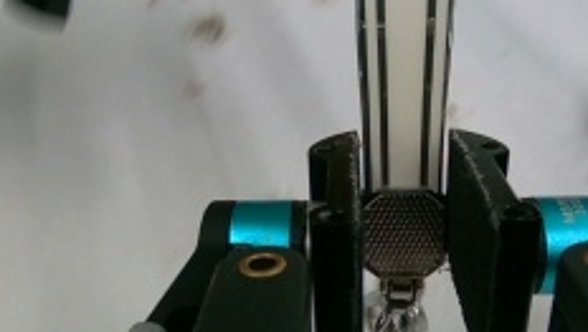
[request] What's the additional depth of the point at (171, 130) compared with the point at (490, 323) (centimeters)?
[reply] It's 21.1 cm farther away.
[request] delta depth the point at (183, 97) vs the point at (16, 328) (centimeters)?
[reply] 8.2 cm.
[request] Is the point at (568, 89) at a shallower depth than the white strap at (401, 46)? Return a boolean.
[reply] False
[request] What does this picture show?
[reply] A robot gripper is seen close up, with a white and black strip-like object with a textured metal end between its two black jaws.
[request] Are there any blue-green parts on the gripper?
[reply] Yes, there are shiny blue-green parts on both sides of the gripper.
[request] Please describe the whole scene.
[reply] Two black gripper jaws with shiny teal parts reach in from the bottom of the view, and a long white item with dark stripes and a patterned metal end sits between them. Behind them is a pale, blurry surface with a few brownish spots. A dark object is partly visible in the top left corner.
